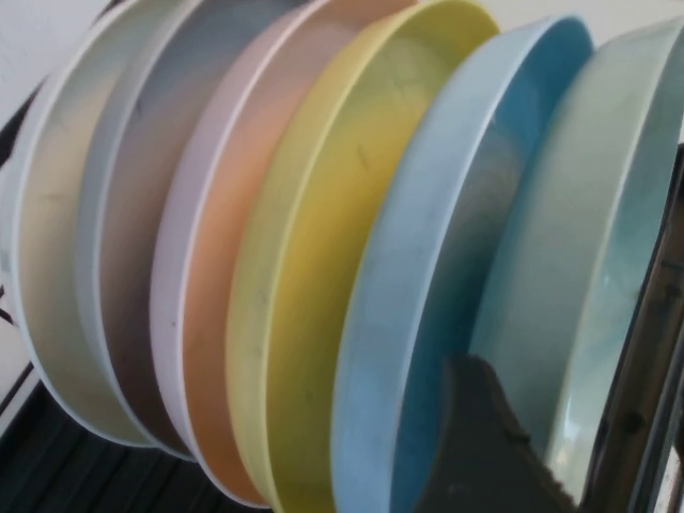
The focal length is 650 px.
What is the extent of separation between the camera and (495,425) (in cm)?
8.7

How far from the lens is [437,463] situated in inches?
3.10

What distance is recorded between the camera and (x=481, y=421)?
0.291 ft

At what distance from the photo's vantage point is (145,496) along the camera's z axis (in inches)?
13.32
